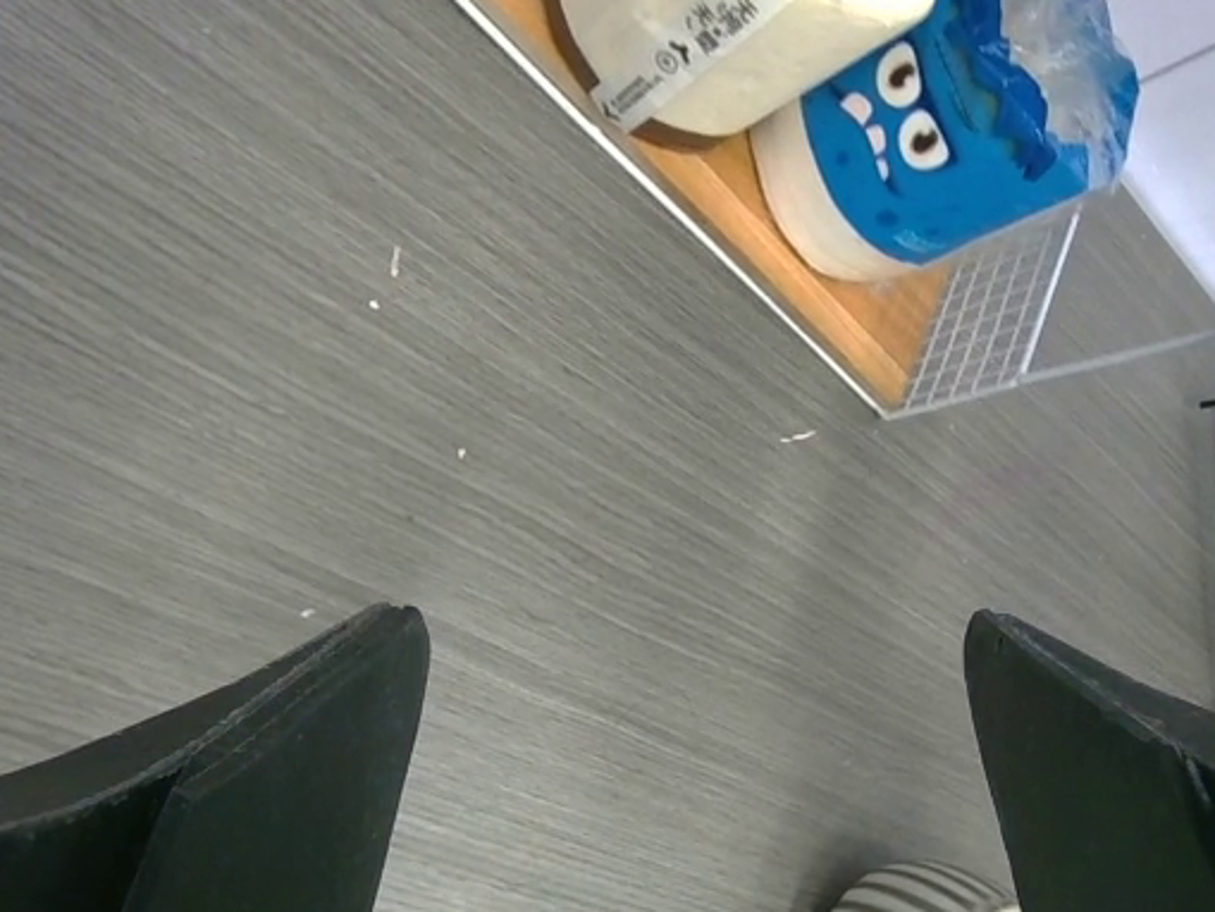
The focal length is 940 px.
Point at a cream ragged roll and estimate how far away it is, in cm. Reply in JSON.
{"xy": [705, 29], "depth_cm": 30.2}
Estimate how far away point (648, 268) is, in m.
0.380
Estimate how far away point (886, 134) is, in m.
0.355
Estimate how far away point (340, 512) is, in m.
0.292
